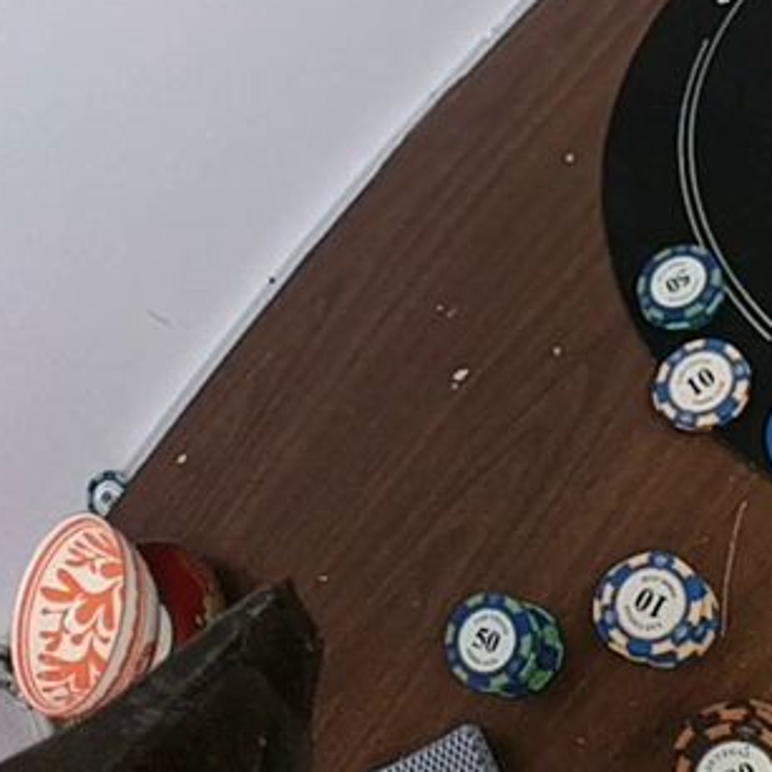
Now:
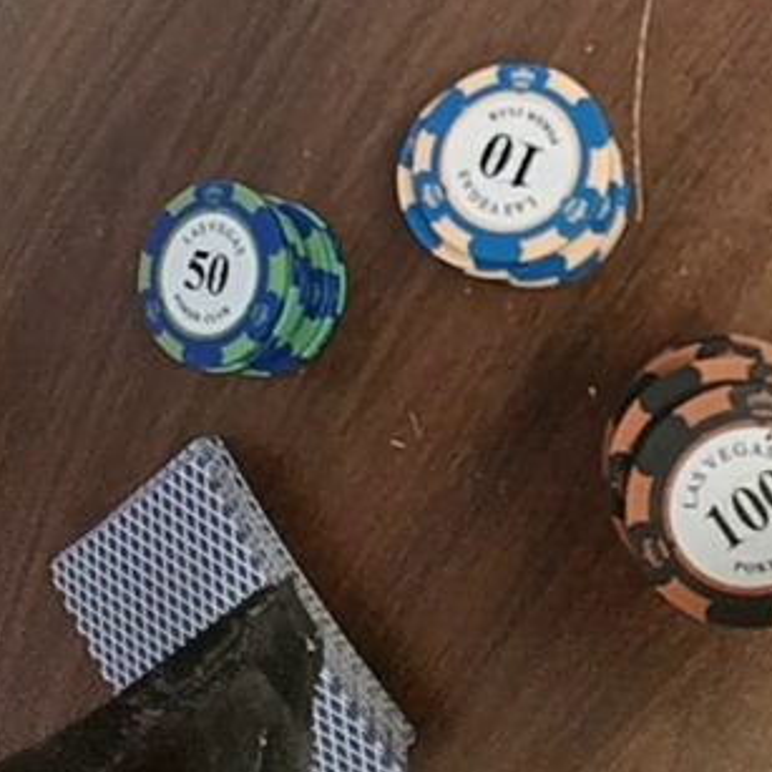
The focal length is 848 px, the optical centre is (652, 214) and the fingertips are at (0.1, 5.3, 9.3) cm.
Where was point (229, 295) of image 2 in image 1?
[497, 653]
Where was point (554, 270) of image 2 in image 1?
[671, 659]
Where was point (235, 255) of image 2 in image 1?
[503, 633]
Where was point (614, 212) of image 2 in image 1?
[706, 632]
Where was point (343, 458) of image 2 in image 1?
[549, 745]
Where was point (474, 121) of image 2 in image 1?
[634, 581]
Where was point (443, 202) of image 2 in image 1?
[615, 620]
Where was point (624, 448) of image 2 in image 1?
[681, 747]
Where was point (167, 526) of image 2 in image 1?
[440, 767]
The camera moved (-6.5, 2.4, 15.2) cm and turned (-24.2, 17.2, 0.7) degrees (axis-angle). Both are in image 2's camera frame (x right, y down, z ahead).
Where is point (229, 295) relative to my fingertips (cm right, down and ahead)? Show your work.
Same point in image 1: (497, 653)
Lens distortion: too large to triangulate
Estimated depth ≈ 16.0 cm
Right of the camera ≈ -8.7 cm
Down from the camera ≈ 1.7 cm
Offset = (right, down, depth) - fingertips = (-8.7, 1.7, 16.0) - (0.1, 5.3, 9.3) = (-8.8, -3.6, 6.7) cm
Between the fingers? no
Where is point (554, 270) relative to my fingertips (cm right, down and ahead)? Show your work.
Same point in image 1: (671, 659)
Lens distortion: too large to triangulate
Estimated depth ≈ 16.6 cm
Right of the camera = (x - centre x) · depth / focal length = (554 - 652) · 16.6 / 848 = -1.9 cm
Down from the camera = (y - centre y) · depth / focal length = (270 - 214) · 16.6 / 848 = 1.1 cm
Offset = (right, down, depth) - fingertips = (-1.9, 1.1, 16.6) - (0.1, 5.3, 9.3) = (-2.0, -4.2, 7.3) cm
Between the fingers? no
